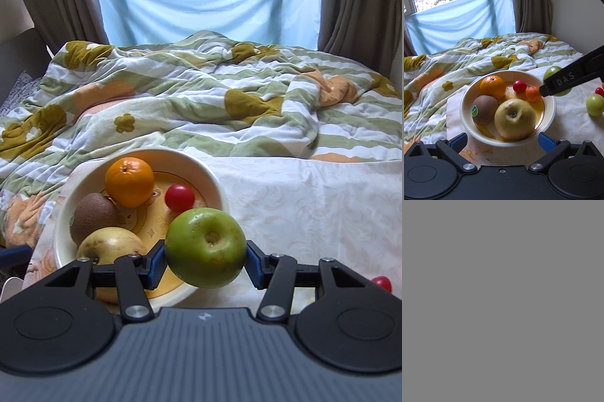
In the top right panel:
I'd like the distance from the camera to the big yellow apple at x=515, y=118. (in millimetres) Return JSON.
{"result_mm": 163}
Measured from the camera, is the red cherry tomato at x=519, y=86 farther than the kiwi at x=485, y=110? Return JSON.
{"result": true}
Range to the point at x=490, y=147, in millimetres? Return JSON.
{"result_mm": 196}
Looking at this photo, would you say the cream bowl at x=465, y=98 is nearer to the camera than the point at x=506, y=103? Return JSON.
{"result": false}
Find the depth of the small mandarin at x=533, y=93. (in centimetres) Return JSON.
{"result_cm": 23.2}
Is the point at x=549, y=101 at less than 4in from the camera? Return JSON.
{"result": false}
